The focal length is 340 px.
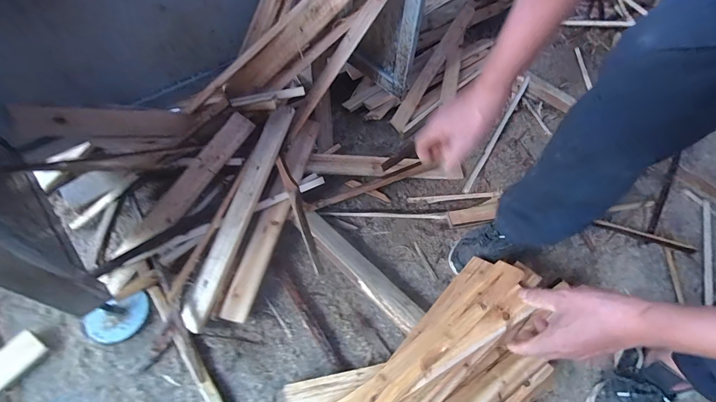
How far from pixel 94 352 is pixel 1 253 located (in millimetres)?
324

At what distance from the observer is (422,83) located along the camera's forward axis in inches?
39.91

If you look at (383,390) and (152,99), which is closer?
(383,390)

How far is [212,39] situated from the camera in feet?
2.582

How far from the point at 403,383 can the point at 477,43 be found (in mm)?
1034

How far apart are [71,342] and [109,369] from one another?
0.100m

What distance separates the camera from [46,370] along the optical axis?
63.0 centimetres

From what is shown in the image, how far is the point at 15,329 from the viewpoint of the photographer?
66.9cm

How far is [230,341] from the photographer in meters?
0.687

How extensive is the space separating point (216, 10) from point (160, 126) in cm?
28.5

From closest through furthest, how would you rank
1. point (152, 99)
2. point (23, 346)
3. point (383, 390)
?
point (383, 390), point (23, 346), point (152, 99)

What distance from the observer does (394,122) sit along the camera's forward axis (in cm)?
99.5

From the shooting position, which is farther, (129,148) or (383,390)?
(129,148)

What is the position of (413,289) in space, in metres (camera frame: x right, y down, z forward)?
(0.125, 0.201, 0.772)

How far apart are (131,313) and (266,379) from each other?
30.0cm

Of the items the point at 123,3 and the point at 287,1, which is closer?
the point at 123,3

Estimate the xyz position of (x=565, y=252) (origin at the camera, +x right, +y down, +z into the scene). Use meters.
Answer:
(0.508, 0.125, 0.833)

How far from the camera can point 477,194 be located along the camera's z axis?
89.2 cm

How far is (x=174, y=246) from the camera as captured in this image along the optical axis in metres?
0.700

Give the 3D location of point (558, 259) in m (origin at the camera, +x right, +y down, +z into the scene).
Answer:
(0.486, 0.142, 0.827)

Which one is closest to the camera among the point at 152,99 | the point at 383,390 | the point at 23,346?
the point at 383,390

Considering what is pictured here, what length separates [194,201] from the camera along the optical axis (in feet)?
2.367

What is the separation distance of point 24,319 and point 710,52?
3.695 ft
